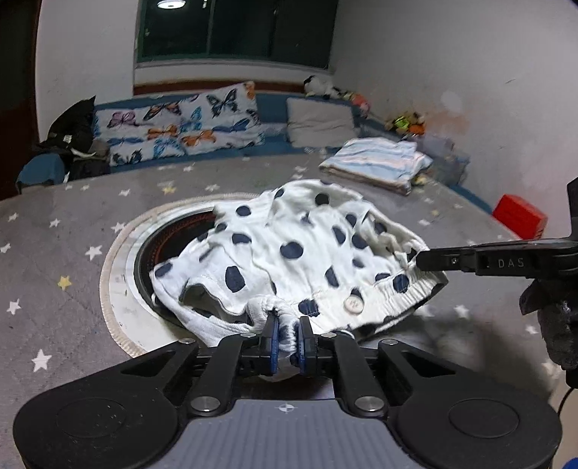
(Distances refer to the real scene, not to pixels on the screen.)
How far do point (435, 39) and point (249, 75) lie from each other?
5.527ft

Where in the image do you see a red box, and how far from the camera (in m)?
(520, 216), 1.093 m

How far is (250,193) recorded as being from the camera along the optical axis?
1.506 feet

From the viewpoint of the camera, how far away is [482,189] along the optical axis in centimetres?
158.5

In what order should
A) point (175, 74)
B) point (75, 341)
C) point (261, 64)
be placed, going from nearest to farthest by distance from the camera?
point (75, 341), point (175, 74), point (261, 64)

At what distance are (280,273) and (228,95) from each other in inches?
73.33

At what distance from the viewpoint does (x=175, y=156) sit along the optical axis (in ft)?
5.13

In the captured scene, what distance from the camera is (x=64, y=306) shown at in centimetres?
20.9

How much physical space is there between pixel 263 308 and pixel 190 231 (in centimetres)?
22.7

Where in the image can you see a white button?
(353, 304)

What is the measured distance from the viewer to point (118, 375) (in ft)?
0.20

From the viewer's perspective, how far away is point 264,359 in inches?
3.72

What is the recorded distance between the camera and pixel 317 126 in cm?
207.5

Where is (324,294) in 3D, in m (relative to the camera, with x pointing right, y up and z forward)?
(0.026, -0.044, 0.205)

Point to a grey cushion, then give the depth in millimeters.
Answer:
[320, 122], 2083 millimeters

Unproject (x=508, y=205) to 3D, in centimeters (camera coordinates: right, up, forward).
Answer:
(116.5, 17.7, 115.4)

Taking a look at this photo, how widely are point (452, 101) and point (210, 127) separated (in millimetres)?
1733

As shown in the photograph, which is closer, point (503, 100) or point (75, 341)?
point (75, 341)

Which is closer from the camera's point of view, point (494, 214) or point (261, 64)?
point (494, 214)

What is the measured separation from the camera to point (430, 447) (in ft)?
0.12

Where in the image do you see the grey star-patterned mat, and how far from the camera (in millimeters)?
(59, 254), 271 millimeters
